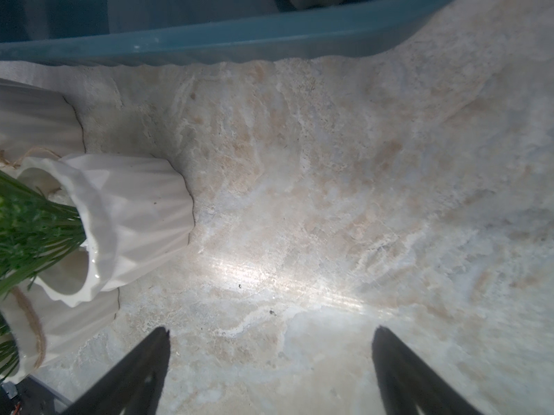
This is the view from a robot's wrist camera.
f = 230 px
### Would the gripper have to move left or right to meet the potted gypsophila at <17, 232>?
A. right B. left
B

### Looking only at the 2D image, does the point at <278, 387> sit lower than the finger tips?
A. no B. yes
B

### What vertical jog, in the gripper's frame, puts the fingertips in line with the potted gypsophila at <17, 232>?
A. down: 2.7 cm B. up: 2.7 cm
B

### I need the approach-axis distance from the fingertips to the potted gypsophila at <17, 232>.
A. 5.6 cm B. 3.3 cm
B

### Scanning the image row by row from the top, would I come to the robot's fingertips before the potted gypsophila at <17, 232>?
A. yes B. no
B

